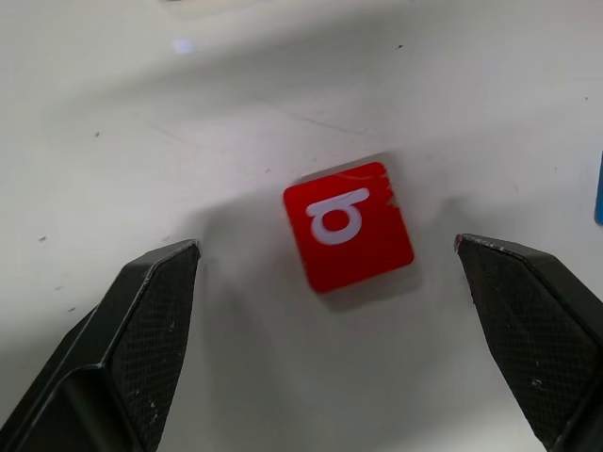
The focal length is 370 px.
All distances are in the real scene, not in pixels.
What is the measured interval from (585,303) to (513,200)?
0.204 ft

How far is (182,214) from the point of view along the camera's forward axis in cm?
11.0

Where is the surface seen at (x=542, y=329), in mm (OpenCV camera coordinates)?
(46, 20, 69)

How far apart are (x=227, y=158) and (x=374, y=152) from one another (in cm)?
4.5

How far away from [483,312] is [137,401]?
7.9 centimetres

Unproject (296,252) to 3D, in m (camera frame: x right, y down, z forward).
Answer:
(0.000, 0.008, 0.110)

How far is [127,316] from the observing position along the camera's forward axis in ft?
0.207

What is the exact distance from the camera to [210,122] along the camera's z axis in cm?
11.1

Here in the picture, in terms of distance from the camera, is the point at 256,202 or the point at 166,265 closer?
the point at 166,265

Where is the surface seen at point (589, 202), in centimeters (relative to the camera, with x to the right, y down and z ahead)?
(9.6, -0.7, 12.0)

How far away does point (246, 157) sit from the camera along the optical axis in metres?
0.112

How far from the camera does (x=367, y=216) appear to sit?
4.09 inches

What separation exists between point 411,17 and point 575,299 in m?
0.098

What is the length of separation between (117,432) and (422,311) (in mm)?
83

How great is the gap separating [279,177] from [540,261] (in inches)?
2.73

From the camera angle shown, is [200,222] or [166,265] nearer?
[166,265]

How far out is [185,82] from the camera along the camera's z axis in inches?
4.38

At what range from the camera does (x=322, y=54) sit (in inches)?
4.54

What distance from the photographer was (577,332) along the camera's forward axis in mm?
60

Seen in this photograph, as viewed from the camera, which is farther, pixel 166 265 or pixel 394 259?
pixel 394 259

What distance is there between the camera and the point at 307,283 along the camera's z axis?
10.9 cm
